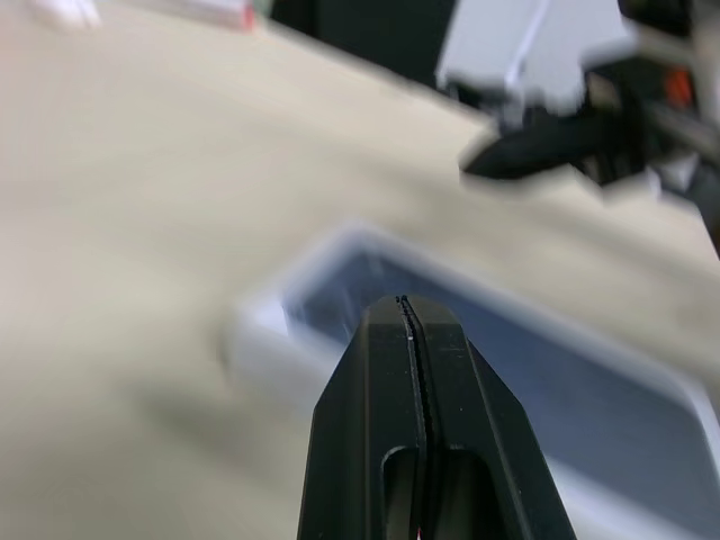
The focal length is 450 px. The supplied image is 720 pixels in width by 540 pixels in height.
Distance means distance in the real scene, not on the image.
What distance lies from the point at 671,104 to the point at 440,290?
0.13 metres

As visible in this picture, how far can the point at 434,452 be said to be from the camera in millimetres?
59

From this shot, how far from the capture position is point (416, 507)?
0.200 ft

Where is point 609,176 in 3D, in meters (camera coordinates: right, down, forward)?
(0.117, -0.046, 0.209)

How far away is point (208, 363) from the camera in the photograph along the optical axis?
16.1cm

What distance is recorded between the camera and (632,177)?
20.7 cm

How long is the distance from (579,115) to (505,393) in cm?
18.5

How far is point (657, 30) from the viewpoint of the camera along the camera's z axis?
0.18m

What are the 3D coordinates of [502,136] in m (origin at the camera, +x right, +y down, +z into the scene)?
(0.066, -0.064, 0.209)

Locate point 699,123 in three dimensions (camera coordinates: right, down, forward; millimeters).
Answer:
(138, -61, 179)

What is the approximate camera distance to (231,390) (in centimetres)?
15.5

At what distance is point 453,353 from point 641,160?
0.612ft

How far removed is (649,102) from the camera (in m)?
0.19

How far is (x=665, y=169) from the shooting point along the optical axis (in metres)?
0.20

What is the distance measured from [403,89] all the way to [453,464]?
23.66 inches

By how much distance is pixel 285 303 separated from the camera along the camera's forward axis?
177 millimetres
